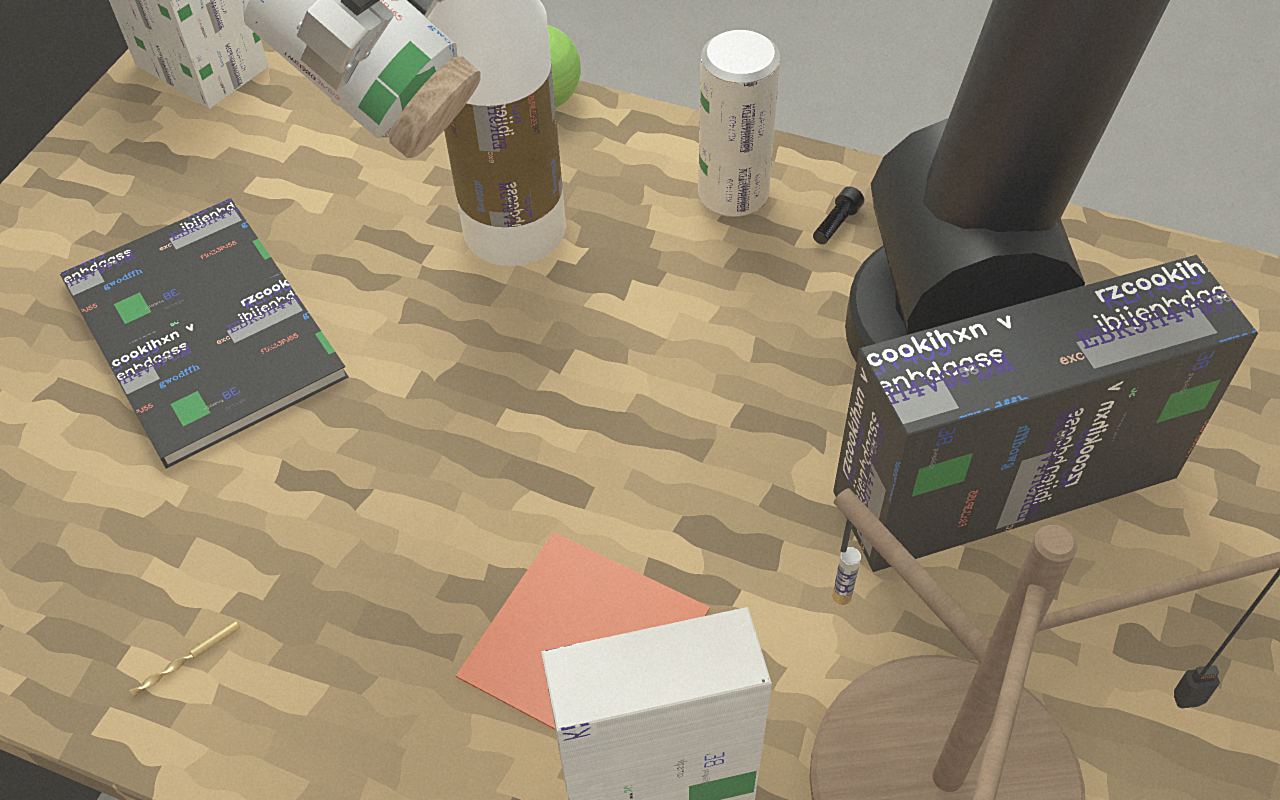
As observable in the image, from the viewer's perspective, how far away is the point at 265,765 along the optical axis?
74.1 centimetres

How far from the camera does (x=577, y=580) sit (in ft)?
2.64

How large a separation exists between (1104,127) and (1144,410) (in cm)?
16.0

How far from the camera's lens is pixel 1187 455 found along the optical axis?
818 mm

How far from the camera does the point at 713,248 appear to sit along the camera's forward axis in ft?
3.17

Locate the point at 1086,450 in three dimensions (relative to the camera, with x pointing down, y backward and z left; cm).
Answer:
(2.9, -76.8, -25.8)

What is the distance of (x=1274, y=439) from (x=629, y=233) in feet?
1.50

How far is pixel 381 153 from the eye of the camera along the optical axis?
1031 mm

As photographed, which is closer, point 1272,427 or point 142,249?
point 1272,427

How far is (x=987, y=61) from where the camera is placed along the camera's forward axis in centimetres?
71.1

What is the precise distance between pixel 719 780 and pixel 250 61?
2.354ft

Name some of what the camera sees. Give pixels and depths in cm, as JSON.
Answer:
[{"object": "jar", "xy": [390, 79], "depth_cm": 64.8}, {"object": "book", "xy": [202, 331], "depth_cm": 91.2}]

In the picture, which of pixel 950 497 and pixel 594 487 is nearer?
pixel 950 497

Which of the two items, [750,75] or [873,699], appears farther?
[750,75]

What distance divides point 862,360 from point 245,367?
42.2 cm

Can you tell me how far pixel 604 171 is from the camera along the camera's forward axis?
39.92 inches

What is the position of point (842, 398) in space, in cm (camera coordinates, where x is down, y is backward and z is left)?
(-0.1, -88.3, -13.5)

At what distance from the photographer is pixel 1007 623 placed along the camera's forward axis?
1.838 ft
